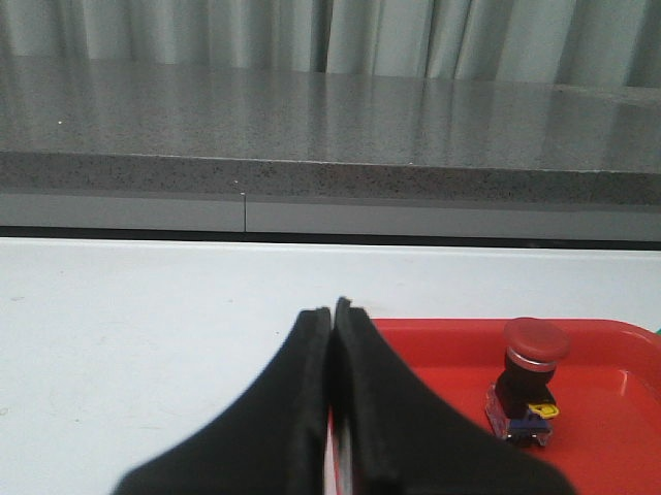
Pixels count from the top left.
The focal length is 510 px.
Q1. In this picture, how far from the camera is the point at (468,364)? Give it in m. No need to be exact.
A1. 0.39 meters

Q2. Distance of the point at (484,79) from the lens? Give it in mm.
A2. 1034 millimeters

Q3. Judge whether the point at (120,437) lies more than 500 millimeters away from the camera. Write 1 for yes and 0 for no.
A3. 0

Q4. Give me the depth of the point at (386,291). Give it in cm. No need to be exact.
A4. 49 centimeters

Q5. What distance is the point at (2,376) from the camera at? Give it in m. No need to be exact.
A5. 0.36 meters

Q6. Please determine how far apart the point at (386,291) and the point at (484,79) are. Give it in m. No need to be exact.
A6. 0.70 meters

